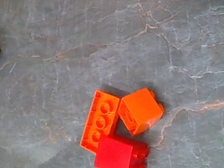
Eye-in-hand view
**Tell me the distance between the red brick at (123, 156) and the flat orange brick at (100, 120). In cm, please. Return JSON.**
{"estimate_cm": 5.8}

**How long is it, the flat orange brick at (100, 120) in cm? Return JSON.**
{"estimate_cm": 6.3}

